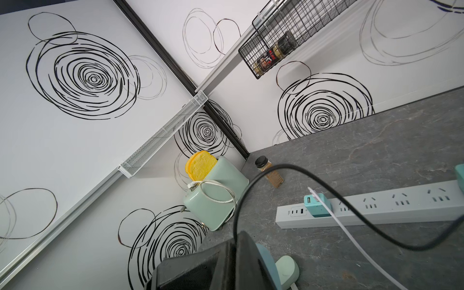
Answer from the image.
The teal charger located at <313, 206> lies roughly 33 cm from the fingertips.
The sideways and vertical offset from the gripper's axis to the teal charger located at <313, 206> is 18 cm to the right and 18 cm down.
